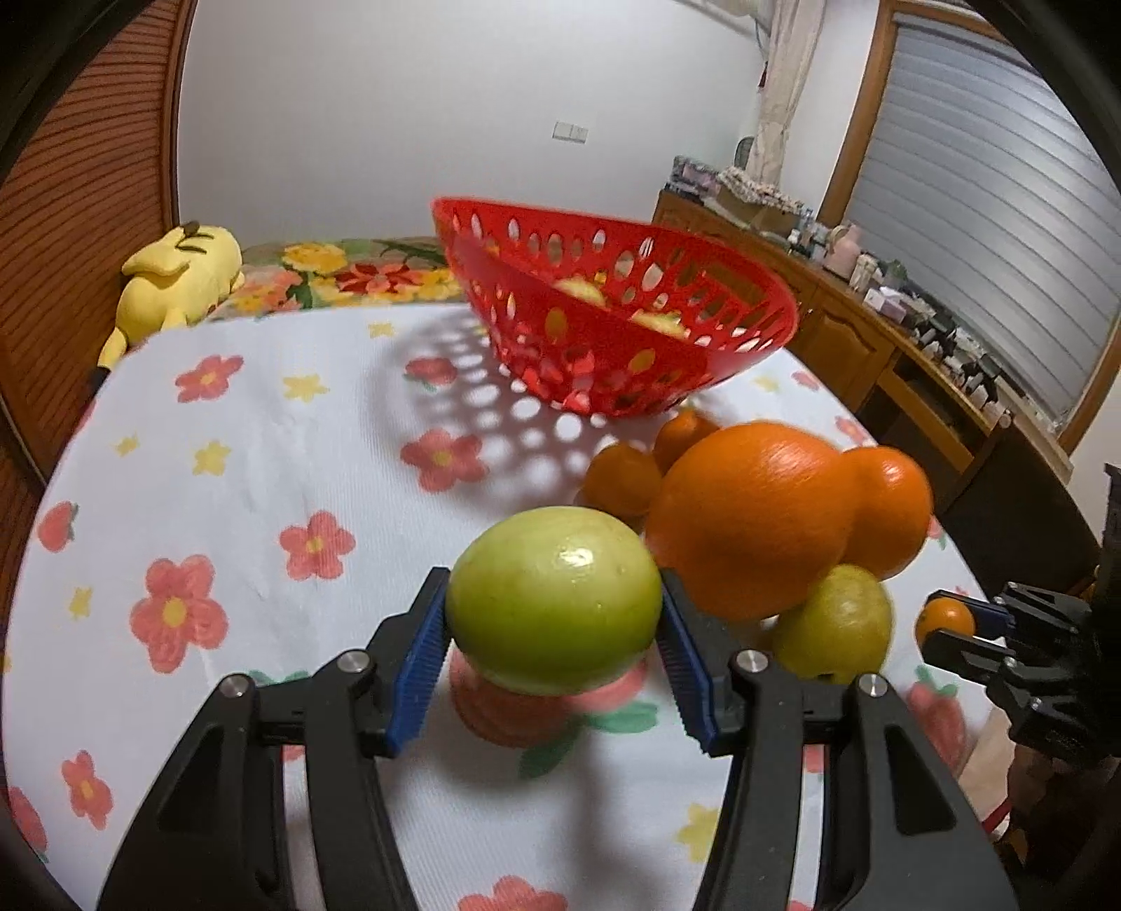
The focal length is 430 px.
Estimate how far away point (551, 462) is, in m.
0.229
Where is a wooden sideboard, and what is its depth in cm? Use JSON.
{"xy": [862, 355], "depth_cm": 112.4}
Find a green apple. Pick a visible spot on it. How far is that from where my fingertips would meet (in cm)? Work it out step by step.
Where the fingertips would meet: at (557, 577), depth ≈ 13.1 cm
Green apple: at (554, 596), depth ≈ 9.1 cm
Ahead = object depth - fingertip depth = 9.1 - 13.1 = -4.0 cm
Right of the fingertips ≈ -0.1 cm
Down from the fingertips ≈ -0.6 cm
Straight-line distance = √(ahead² + right² + down²) = √((-4.0)² + (-0.1)² + (-0.6)²) = 4.0 cm
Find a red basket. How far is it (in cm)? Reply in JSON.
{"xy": [578, 355], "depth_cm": 19.7}
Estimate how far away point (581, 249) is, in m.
0.343
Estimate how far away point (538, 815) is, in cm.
10.8
